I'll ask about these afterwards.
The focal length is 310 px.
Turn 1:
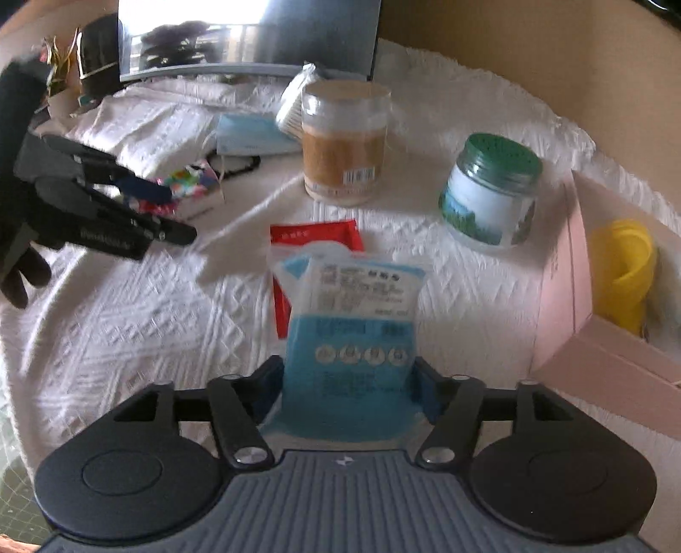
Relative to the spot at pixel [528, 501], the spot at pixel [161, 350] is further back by 14 cm.
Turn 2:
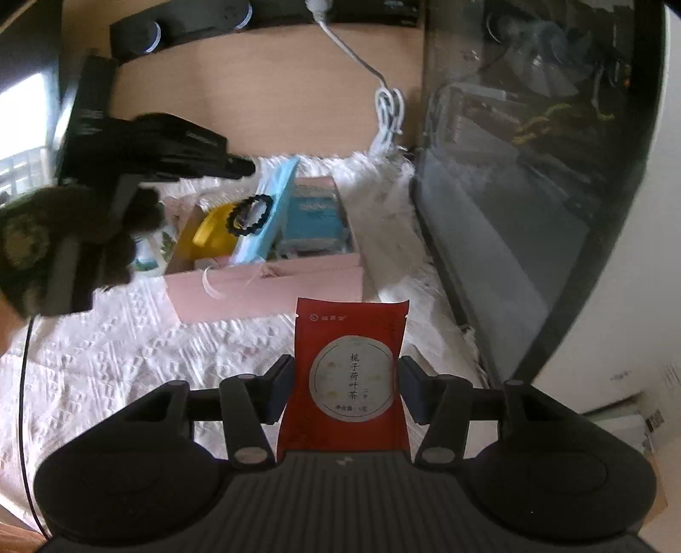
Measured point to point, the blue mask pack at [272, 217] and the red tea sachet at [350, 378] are 24 cm apart.
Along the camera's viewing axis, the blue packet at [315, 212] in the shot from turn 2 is 34 cm out.
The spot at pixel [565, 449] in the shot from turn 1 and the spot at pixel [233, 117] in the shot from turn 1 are 39 cm apart.
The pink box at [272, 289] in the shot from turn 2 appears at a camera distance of 31 cm.
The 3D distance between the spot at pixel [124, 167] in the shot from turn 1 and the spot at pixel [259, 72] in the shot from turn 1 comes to 24 cm.
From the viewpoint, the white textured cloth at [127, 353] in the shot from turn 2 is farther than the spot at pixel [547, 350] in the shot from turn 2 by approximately 14 cm.
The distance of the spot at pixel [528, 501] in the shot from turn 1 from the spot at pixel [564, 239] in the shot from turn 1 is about 23 cm.
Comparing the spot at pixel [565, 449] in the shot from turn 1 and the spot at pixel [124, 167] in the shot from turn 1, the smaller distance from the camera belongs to the spot at pixel [565, 449] in the shot from turn 1.
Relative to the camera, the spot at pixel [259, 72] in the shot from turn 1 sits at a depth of 34 cm.
